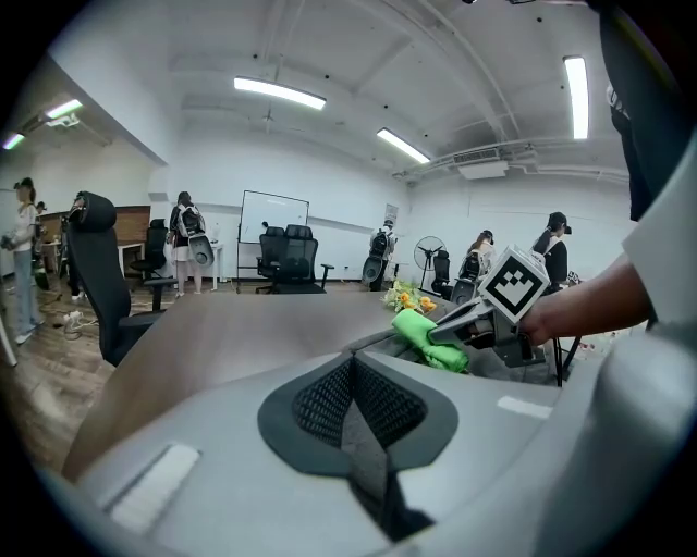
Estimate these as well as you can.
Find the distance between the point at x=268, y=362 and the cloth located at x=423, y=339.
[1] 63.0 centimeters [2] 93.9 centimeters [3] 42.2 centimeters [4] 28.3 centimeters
4
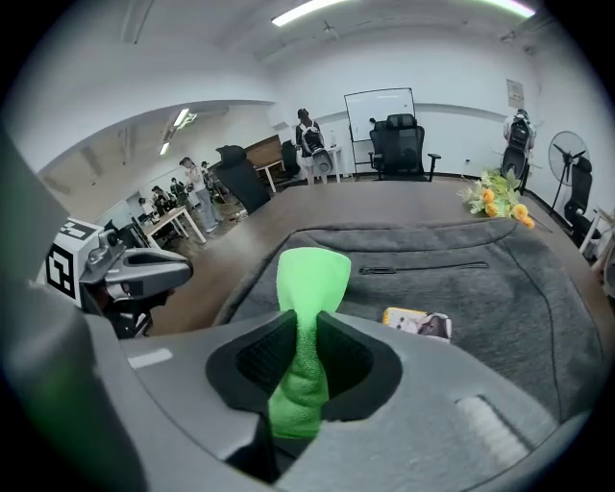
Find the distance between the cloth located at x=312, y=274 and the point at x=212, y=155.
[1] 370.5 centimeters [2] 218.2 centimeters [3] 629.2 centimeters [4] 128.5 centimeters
3
